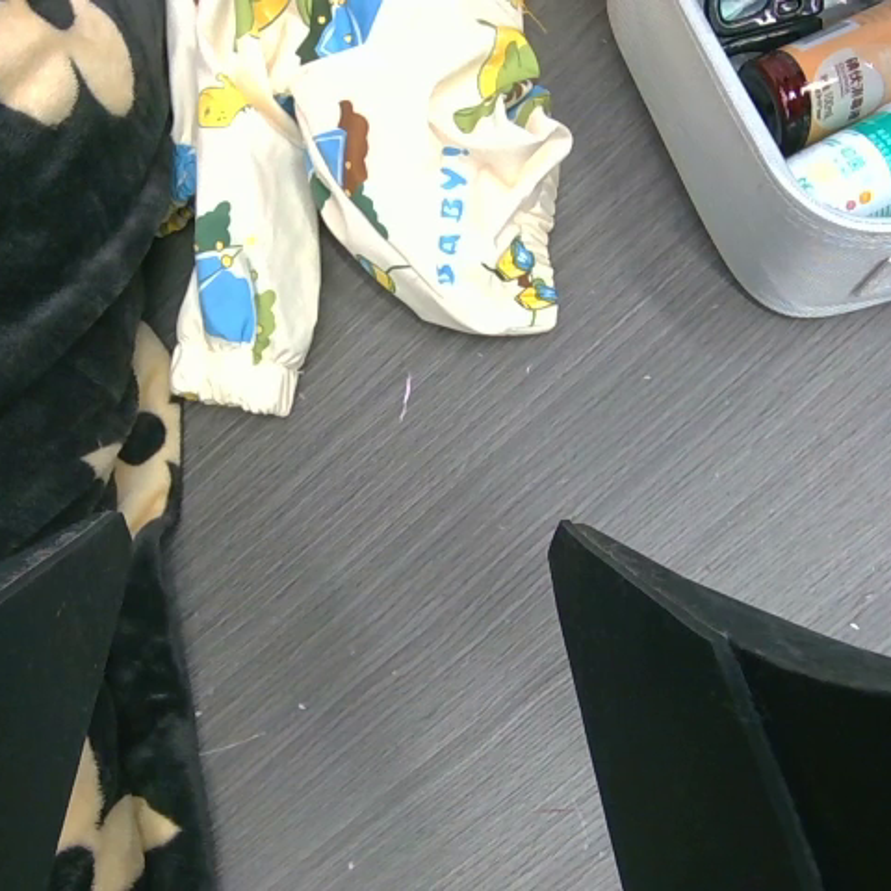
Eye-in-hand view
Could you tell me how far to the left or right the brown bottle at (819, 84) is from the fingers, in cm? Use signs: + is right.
+19.2

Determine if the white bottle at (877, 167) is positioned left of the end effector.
no

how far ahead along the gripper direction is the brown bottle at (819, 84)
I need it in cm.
21.7

